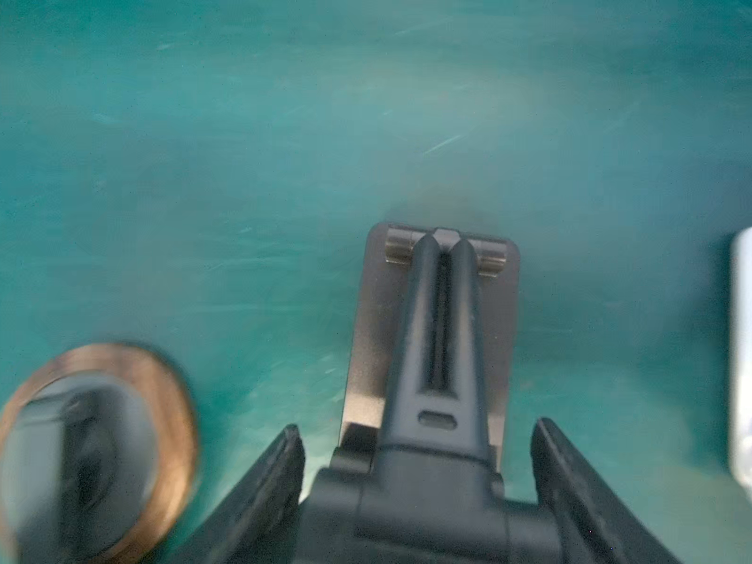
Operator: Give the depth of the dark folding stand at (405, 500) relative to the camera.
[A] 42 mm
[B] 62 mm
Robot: B
